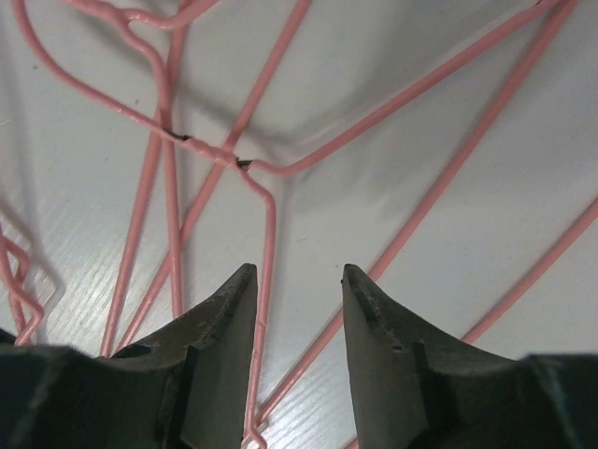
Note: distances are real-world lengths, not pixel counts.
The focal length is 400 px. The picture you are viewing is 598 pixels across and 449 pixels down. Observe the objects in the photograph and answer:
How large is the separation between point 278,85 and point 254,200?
0.046 meters

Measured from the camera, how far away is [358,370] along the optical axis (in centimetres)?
10.5

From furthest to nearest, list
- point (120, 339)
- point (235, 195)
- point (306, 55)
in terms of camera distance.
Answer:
1. point (120, 339)
2. point (235, 195)
3. point (306, 55)

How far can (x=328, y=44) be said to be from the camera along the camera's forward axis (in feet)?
0.463

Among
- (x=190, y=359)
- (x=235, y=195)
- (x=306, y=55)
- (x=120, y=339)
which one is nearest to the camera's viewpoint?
(x=190, y=359)

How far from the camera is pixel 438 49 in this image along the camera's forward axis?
141 millimetres

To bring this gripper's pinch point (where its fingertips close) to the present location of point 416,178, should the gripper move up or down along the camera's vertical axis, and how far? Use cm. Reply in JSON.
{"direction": "up", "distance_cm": 3.5}

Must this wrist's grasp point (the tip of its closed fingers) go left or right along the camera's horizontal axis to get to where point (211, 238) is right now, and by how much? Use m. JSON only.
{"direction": "left", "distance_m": 0.038}

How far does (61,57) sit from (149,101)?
0.033m

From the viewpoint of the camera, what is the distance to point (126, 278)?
7.14 inches

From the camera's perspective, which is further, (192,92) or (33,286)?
(33,286)

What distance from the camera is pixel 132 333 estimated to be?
0.194m

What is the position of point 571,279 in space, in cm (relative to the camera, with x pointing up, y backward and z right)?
(-2.4, -17.7, 12.2)

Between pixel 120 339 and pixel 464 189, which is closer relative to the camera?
pixel 464 189

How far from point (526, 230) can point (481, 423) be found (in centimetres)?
14.9

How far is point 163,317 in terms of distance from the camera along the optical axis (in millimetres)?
190

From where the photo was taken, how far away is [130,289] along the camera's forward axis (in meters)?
0.184

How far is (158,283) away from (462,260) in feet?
0.445

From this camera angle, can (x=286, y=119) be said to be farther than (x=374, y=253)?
No

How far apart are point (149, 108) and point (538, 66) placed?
5.64 inches

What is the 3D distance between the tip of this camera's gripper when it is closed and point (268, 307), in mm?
45

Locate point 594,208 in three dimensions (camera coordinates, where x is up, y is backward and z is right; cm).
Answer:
(0.7, -16.3, 12.2)

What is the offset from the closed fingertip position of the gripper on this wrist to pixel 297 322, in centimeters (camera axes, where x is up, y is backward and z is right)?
(-2.9, -4.0, -0.1)

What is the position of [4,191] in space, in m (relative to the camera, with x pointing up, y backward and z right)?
(0.014, -0.166, -0.121)

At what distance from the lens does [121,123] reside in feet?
0.504

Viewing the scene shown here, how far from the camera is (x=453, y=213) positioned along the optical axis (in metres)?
0.166

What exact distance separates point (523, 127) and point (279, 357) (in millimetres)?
147
